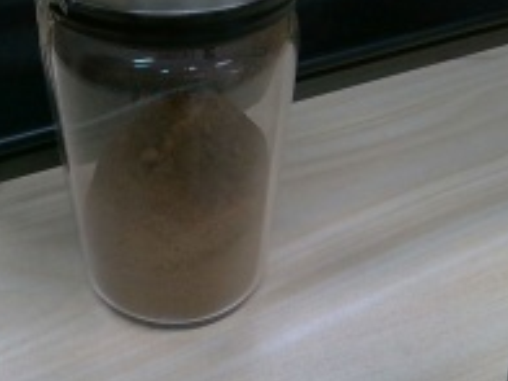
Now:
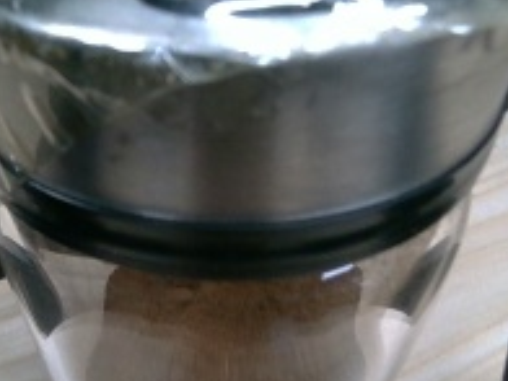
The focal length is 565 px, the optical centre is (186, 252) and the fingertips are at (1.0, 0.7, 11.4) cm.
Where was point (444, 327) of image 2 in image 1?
[339, 205]
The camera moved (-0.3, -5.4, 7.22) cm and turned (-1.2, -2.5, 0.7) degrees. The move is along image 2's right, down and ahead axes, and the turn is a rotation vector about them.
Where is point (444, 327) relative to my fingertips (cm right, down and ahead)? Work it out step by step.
In image 1: (339, 205)
Lens distortion: small
With the camera's turn undone = (339, 205) rotated by (1.2, 2.5, -0.7) degrees = (365, 190)
Parallax in y = 190 − 327 = -137 px
Pixels from centre = 190 − 252 = -62 px
Depth = (focal length × move down − pixels from centre × move ahead) / parallax = (565 × (-5.4) − (-62) × 7.22) / (-137) = (-3051 − (-447.64)) / (-137) = -2603.36 / (-137) = 19.0 cm
Right of the camera = (x − centre x) × depth / focal length = (444 − 186) × 19.0 / 565 = 8.7 cm
Down from the camera = (y − centre y) × depth / focal length = (327 − 252) × 19.0 / 565 = 2.5 cm
From the fingertips = (right, down, depth) − fingertips = (8.7, 2.5, 19.0) − (1.0, 0.7, 11.4) = (7.7, 1.8, 7.6) cm
Between the fingers? no
